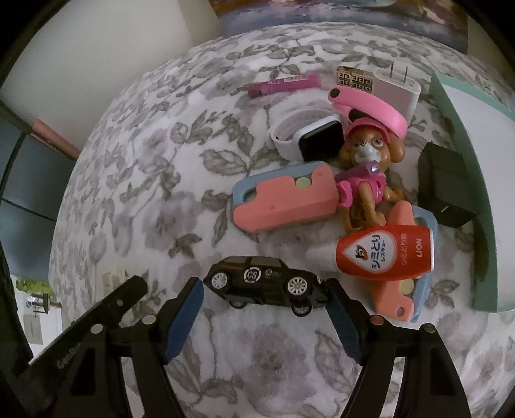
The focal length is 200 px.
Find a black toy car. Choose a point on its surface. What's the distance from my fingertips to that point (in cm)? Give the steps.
Where the fingertips would meet: at (262, 281), depth ≈ 12.9 cm
Black toy car: at (263, 280), depth ≈ 10.2 cm
Forward = object depth − fingertip depth = 10.2 − 12.9 = -2.7 cm
Right of the fingertips ≈ 0.0 cm
Down from the fingertips ≈ -0.8 cm
Distance = √(forward² + right² + down²) = √((-2.7)² + 0.0² + (-0.8)²) = 2.8 cm
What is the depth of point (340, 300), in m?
0.083
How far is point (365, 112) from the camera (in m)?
0.100
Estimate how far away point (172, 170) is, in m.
0.194
